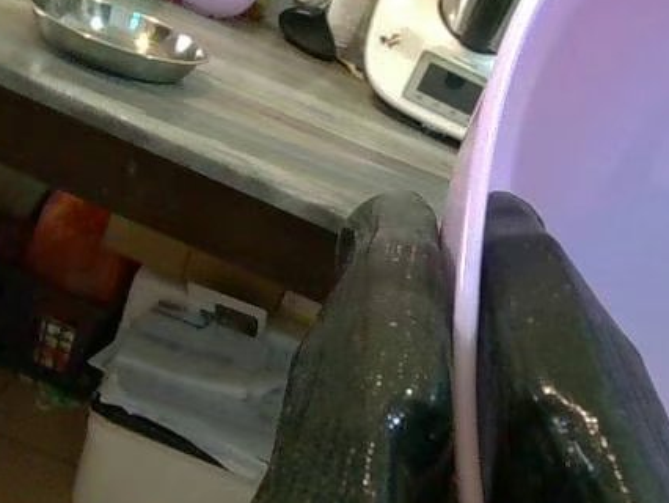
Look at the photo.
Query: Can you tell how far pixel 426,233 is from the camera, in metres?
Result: 0.076 m
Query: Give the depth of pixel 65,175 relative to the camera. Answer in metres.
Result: 0.510 m
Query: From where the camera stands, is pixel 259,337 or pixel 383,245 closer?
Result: pixel 383,245
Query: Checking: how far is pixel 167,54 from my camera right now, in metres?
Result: 0.606 m
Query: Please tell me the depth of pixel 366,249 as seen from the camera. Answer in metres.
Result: 0.073 m
